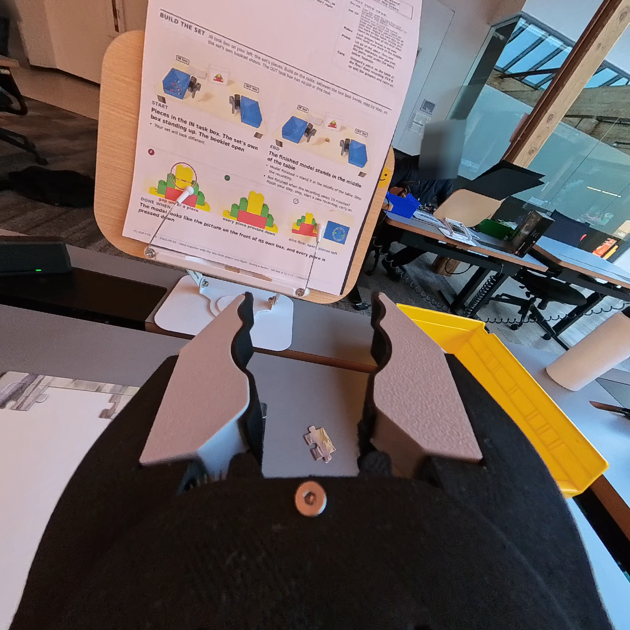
| nearest to cam (point (617, 423)|point (283, 178)) | Point (283, 178) |
| camera depth of point (456, 53) | 3325 millimetres |
| point (183, 67) depth (from camera) | 282 millimetres |
| viewer distance to point (503, 401) | 471 millimetres |
| point (485, 460) depth | 60 millimetres |
| depth of point (423, 233) | 1585 millimetres |
